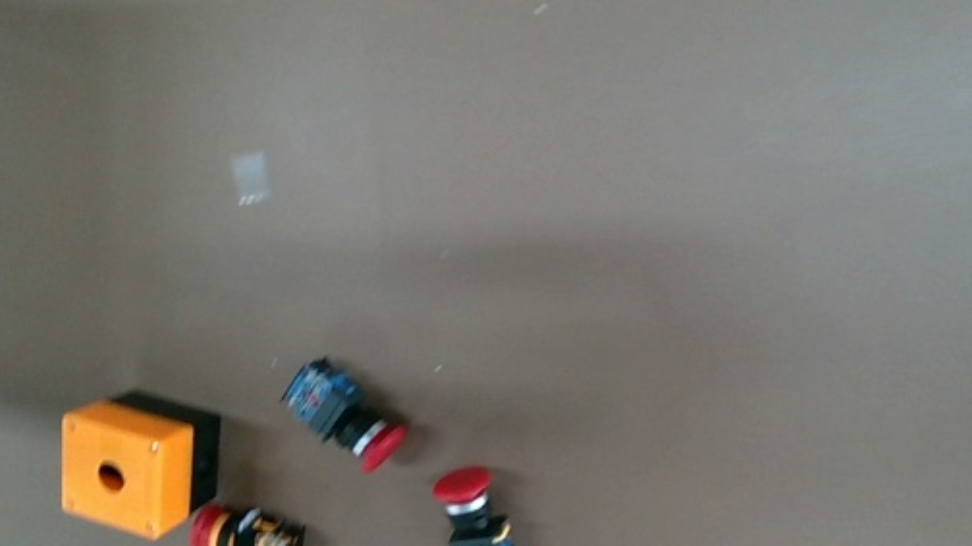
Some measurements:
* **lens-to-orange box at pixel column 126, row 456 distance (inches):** 19
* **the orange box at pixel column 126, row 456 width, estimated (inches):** 3
